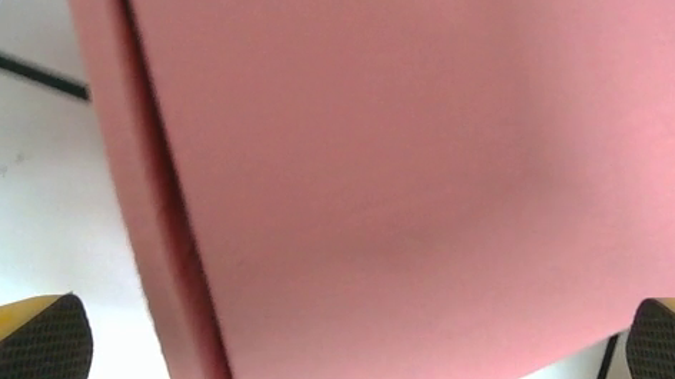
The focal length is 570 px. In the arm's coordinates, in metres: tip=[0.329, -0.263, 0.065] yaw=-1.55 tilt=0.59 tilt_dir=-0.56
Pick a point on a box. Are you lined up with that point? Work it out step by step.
Box: pixel (455, 156)
Where the gripper would land: (330, 296)
Offset right in the image ≈ 0.027 m
Offset up in the image ≈ 0.026 m
Image right, in the arm's axes = (cos(yaw), sin(yaw)) = (cos(-1.55), sin(-1.55)) = (0.021, -1.000)
Image up, in the arm's axes = (-sin(yaw), cos(yaw)) = (1.000, 0.021)
Move = offset right × image right + offset up × image up = 0.027 × (0.021, -1.000) + 0.026 × (1.000, 0.021) = (0.027, -0.026) m
Target = tip + move = (0.329, -0.263) + (0.027, -0.026) = (0.356, -0.289) m
Distance to move = √(0.027² + (-0.026)²) = 0.037 m
Lined up (within 0.02 m)? 0.037 ≥ 0.02, so no
